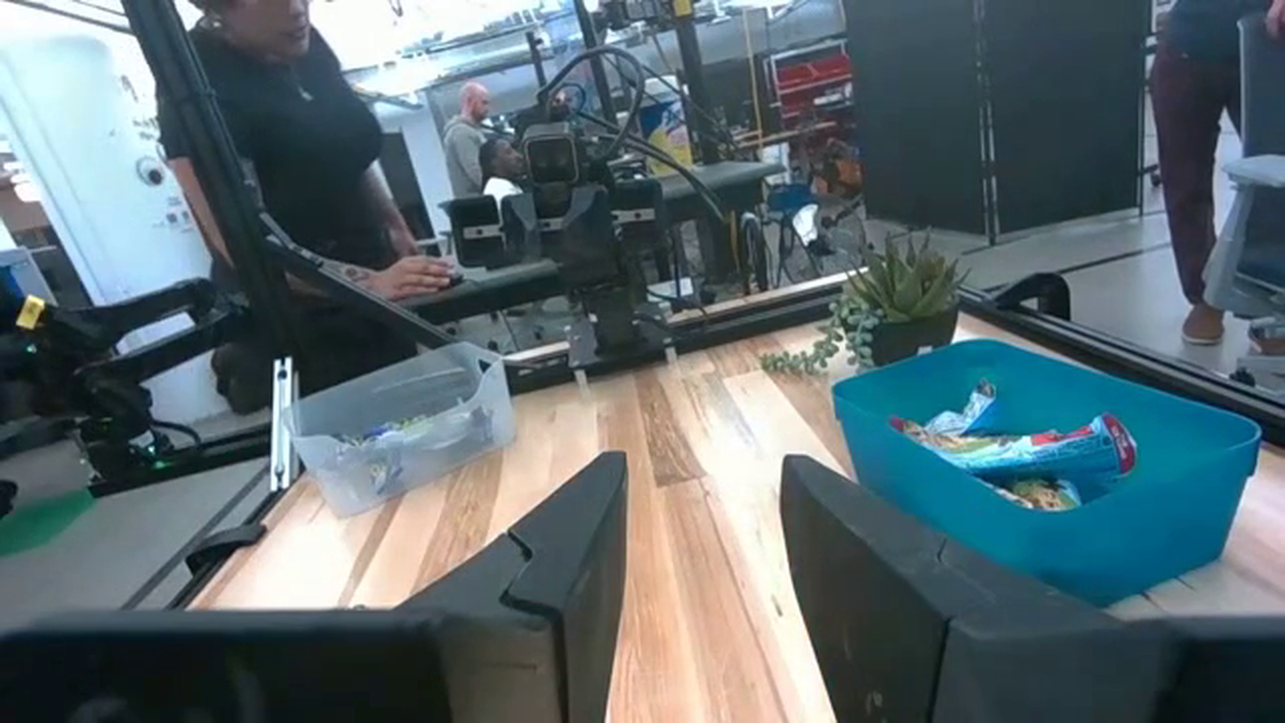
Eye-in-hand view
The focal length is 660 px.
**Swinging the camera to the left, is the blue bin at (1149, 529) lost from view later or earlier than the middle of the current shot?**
Earlier

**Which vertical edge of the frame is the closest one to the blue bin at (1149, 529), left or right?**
Right

